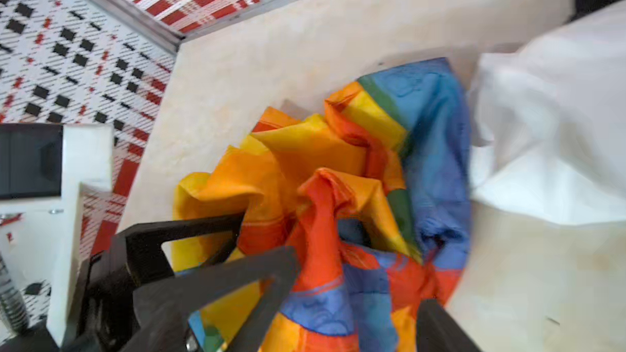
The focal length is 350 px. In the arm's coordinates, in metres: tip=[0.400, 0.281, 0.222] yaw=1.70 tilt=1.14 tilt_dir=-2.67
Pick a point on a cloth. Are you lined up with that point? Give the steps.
Cloth: at (346, 184)
Spot straight below the gripper: (480, 344)
Gap right in the picture ≈ -0.028 m
Gap up in the picture ≈ 0.076 m
Picture right, in the arm's axes = (cos(yaw), sin(yaw)) = (cos(1.70), sin(1.70)) = (-0.129, 0.992)
Picture up, in the arm's axes = (-sin(yaw), cos(yaw)) = (-0.992, -0.129)
Move = gap right · picture right + gap up · picture up = -0.028 · (-0.129, 0.992) + 0.076 · (-0.992, -0.129) = (-0.072, -0.038) m
Target = tip + move = (0.400, 0.281) + (-0.072, -0.038) = (0.328, 0.243) m
Distance to move = √((-0.072)² + (-0.038)²) = 0.081 m
Lined up (within 0.02 m)? 0.081 ≥ 0.02, so no
